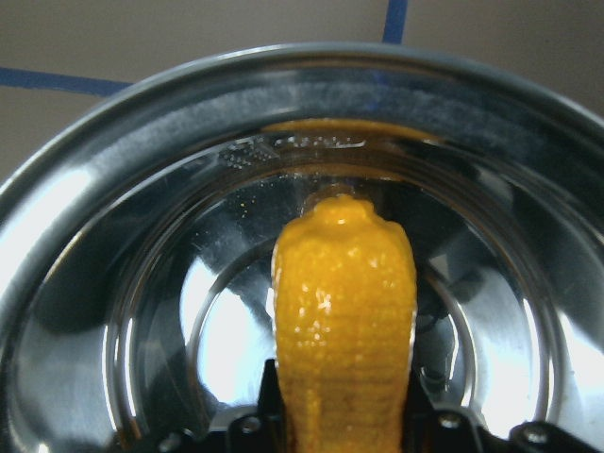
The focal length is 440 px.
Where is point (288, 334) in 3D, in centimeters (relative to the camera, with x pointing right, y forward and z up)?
(-0.5, 12.2, -3.1)

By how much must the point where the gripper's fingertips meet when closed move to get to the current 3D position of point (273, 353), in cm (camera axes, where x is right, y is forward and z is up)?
(-2.7, 4.8, -0.2)

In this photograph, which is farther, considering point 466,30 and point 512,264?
point 466,30

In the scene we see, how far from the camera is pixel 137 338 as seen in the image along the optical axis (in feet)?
0.642

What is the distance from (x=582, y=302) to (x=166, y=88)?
16.0 centimetres

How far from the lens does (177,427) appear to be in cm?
20.3

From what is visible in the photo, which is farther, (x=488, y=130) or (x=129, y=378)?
(x=129, y=378)

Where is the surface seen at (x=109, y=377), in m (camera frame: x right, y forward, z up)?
(-0.084, 0.185, -0.066)

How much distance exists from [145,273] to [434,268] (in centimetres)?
12.8

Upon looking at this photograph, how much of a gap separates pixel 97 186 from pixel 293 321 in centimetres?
6.8

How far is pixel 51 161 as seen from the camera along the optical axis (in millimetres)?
117

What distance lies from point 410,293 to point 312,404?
0.136 ft

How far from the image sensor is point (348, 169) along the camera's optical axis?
0.577 feet

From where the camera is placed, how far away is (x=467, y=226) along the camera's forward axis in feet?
0.607

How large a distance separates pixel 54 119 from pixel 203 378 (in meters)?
0.167

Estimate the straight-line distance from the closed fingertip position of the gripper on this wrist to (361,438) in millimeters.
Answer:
34

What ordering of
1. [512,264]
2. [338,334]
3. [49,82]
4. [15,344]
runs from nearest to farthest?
[338,334]
[15,344]
[512,264]
[49,82]

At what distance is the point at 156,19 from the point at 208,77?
152 mm

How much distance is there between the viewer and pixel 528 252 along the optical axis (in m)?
0.168

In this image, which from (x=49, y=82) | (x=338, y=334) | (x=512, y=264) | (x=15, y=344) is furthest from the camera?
(x=49, y=82)

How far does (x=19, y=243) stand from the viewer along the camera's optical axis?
0.408 feet

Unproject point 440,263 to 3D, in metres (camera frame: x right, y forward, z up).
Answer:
(0.060, 0.197, -0.018)

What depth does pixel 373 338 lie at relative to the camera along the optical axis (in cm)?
11.9

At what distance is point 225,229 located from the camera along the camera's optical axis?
0.647 feet

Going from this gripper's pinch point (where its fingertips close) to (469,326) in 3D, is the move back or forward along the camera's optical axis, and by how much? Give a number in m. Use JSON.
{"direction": "forward", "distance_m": 0.041}

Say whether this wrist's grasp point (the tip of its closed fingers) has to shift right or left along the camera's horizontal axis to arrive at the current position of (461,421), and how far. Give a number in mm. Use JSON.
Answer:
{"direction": "right", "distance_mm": 29}

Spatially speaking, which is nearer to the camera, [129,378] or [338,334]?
[338,334]
